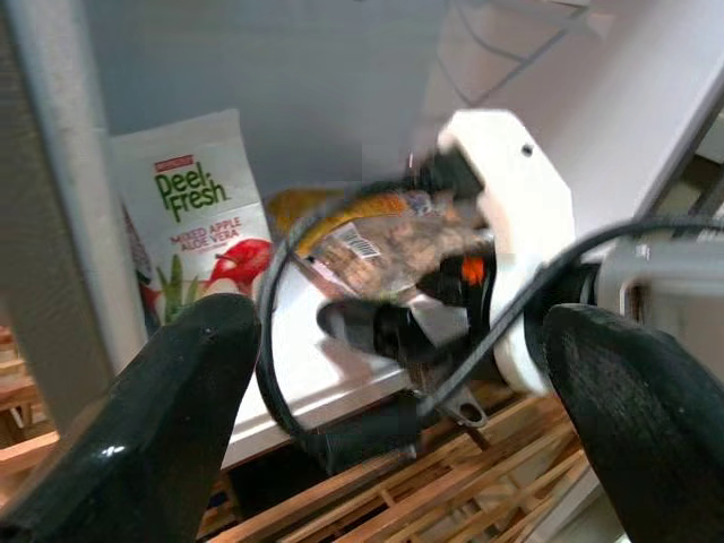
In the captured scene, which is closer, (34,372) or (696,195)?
(34,372)

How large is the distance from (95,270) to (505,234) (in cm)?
13.5

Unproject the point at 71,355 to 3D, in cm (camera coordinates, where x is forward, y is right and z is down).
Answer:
(14.6, -9.5, 2.7)

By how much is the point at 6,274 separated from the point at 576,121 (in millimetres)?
380

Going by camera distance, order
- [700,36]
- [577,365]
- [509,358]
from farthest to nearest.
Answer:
[700,36] > [509,358] > [577,365]

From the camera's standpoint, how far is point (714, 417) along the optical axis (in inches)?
2.30

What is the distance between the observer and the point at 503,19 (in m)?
0.385

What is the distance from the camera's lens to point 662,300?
139mm

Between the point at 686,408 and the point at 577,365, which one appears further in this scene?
the point at 577,365

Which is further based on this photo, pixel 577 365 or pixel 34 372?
pixel 34 372

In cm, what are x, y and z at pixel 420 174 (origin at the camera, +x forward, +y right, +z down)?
(19.3, 2.4, -4.2)

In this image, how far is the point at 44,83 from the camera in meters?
0.101

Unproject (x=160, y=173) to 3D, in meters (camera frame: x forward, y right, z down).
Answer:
(0.220, -0.099, -0.048)

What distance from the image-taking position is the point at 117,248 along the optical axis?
138 millimetres

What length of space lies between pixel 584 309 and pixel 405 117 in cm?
37.7

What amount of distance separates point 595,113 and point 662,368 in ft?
1.125

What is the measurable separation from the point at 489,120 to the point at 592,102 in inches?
9.08

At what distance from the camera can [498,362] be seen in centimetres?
18.3

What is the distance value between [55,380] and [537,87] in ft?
1.285

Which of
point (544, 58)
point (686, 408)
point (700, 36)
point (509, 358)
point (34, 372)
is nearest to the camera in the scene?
point (686, 408)

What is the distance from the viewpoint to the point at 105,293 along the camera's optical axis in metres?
0.141

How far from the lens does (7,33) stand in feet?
0.301

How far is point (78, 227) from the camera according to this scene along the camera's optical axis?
124mm
